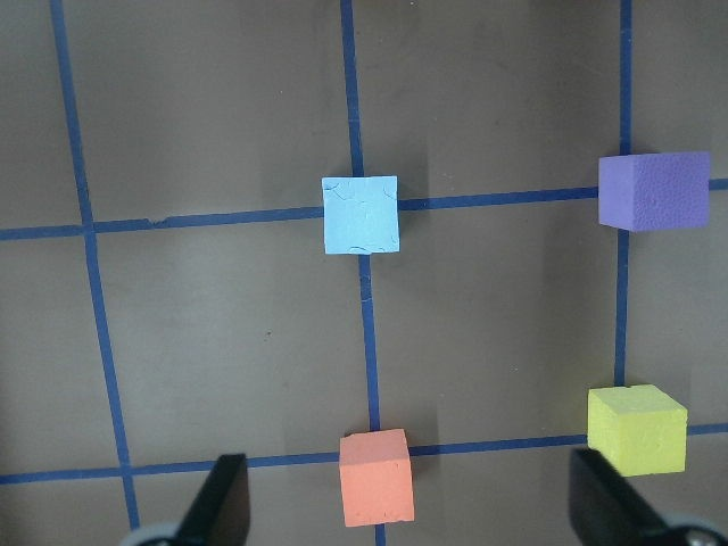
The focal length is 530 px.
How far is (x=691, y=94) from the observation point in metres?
0.458

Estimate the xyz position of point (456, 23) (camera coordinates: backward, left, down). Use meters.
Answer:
(-0.445, -0.076, -0.210)

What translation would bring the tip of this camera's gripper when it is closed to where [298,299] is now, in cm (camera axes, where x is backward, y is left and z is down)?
(-32.6, 7.4, -3.3)

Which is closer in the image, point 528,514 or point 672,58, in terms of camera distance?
point 672,58

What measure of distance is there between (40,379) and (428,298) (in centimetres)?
37.2

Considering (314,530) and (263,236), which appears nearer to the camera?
(263,236)

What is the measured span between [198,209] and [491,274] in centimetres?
27.1

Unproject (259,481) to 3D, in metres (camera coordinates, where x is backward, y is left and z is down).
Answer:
(-0.519, 0.105, 0.205)

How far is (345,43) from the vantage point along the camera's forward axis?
0.447 meters

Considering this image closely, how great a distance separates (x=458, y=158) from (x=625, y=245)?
0.172 meters

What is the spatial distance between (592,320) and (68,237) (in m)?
0.483

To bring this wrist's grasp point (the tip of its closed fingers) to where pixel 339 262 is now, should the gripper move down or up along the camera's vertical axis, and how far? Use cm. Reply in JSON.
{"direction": "up", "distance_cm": 6.8}

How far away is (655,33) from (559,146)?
122 millimetres

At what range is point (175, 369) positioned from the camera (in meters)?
0.497

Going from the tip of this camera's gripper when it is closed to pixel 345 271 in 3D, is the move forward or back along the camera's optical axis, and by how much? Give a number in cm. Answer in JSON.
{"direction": "forward", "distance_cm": 32.2}

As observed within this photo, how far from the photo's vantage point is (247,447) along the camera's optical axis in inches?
20.18

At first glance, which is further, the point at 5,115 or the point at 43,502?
the point at 43,502

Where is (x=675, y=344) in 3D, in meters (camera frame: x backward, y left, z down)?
(-0.500, -0.292, 0.067)

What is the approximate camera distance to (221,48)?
446mm

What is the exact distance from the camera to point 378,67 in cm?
45.1

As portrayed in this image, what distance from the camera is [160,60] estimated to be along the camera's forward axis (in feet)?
1.466

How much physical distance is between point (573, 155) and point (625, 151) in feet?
0.149

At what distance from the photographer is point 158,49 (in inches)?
17.53

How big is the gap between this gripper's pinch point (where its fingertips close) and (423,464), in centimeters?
38.4

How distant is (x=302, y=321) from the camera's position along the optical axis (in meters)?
0.490
